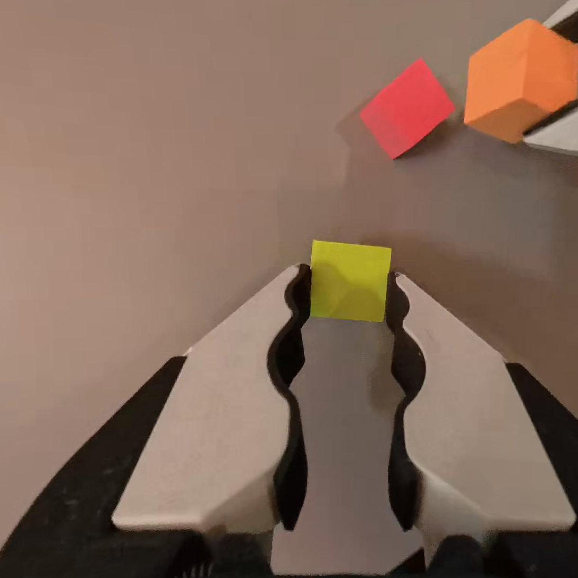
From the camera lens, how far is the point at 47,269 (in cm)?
18.6

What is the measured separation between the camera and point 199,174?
19.1cm

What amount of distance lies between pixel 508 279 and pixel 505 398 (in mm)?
153

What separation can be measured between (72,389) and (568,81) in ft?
0.708

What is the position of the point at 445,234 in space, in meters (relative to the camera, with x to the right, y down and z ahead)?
(0.079, -0.027, 0.205)

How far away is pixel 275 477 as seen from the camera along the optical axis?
2.71 inches

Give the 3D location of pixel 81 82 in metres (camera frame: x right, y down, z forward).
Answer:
(-0.076, -0.078, 0.185)

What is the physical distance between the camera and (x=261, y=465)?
71mm

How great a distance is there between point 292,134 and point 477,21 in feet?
0.350

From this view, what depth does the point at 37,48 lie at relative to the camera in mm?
183

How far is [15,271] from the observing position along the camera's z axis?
185 millimetres

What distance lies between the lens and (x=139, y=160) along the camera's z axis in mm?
188

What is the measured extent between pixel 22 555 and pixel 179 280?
0.135 metres

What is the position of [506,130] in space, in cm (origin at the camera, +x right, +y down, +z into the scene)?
(7.9, -5.7, 14.7)

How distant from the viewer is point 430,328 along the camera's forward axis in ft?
0.329

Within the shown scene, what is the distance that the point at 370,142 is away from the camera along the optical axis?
199 millimetres
